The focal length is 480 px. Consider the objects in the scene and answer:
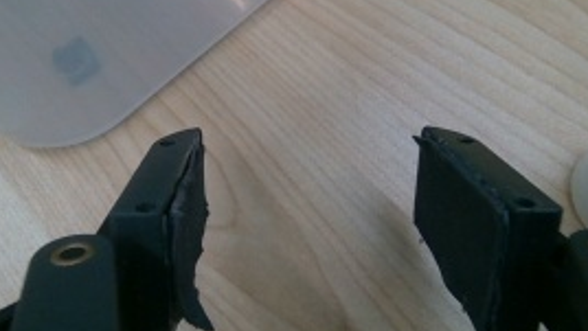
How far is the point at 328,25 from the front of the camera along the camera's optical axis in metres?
0.140

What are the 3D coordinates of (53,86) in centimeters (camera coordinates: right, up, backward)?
(-7.0, 2.3, -13.4)

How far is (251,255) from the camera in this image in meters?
0.116

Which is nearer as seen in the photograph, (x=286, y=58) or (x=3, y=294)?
(x=3, y=294)

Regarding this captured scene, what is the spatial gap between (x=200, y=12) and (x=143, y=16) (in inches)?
0.70

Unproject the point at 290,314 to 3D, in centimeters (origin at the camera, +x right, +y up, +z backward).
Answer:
(-0.1, -3.4, -11.1)

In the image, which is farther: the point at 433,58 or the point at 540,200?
the point at 433,58

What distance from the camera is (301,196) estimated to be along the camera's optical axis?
4.77 inches

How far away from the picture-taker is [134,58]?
137 millimetres

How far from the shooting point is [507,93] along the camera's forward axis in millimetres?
130

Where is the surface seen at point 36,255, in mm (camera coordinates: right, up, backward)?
(-34, -12, -62)

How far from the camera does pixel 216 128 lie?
12.9 cm

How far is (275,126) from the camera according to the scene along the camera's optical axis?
0.421 ft

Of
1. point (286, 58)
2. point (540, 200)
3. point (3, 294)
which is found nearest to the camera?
point (540, 200)

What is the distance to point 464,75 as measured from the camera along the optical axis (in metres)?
0.132

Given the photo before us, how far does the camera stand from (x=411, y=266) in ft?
0.375

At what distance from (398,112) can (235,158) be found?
0.045 metres

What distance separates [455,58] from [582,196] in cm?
4.7

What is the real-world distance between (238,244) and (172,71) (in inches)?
2.13

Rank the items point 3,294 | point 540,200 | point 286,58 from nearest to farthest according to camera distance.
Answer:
point 540,200
point 3,294
point 286,58

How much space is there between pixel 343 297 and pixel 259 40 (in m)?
0.075

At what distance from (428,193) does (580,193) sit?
0.048 meters

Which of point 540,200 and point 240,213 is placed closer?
point 540,200
